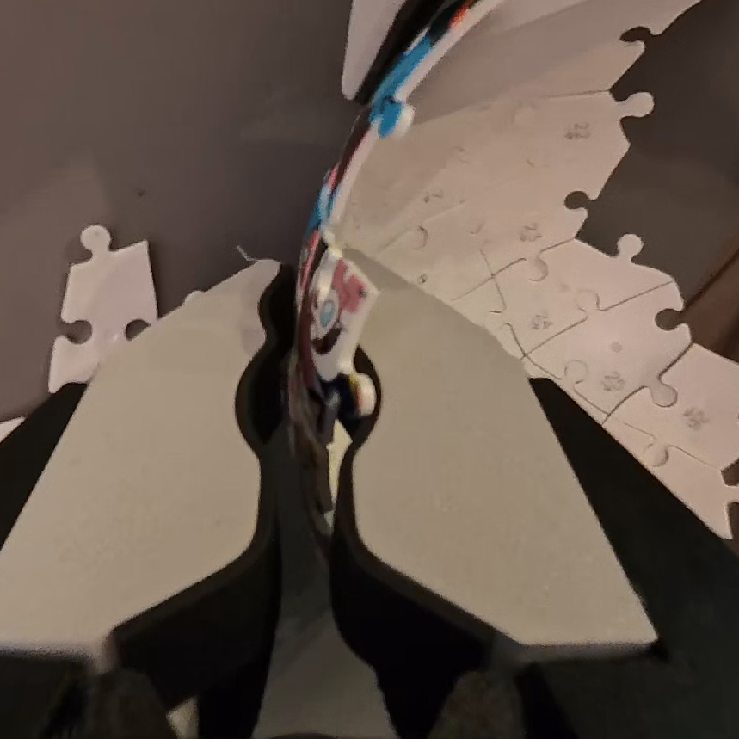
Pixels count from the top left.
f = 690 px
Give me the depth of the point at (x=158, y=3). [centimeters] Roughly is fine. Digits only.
13

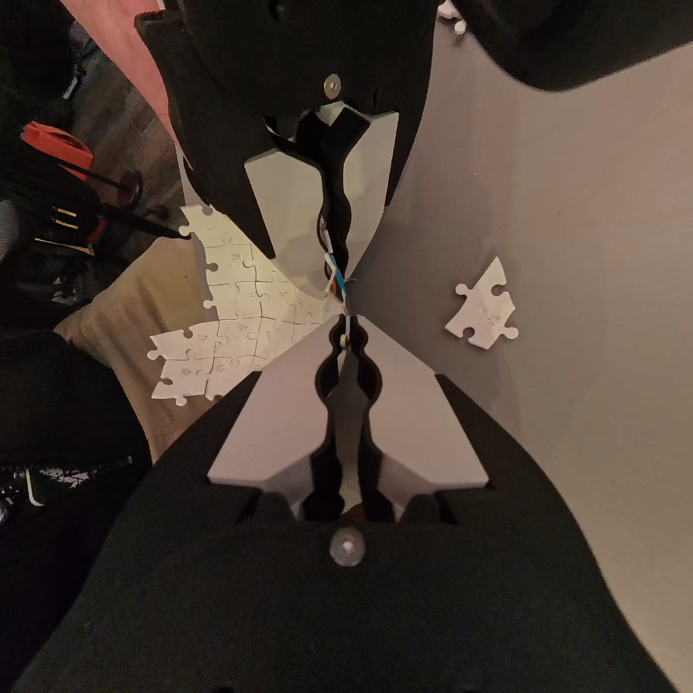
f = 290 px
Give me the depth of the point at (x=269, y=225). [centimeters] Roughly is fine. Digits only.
11

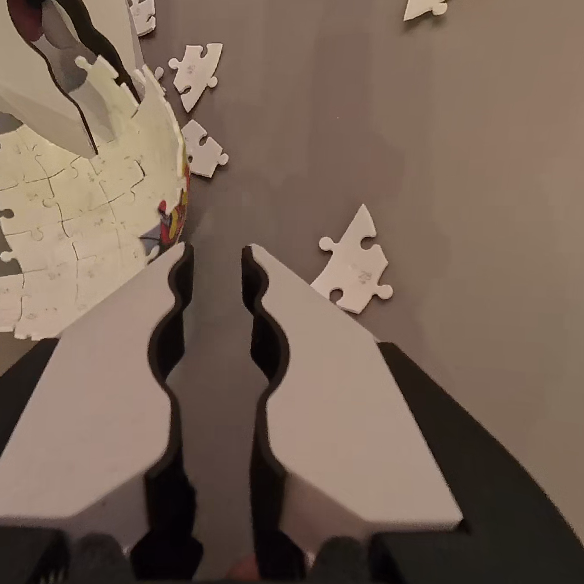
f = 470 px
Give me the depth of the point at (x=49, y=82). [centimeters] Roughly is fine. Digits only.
18

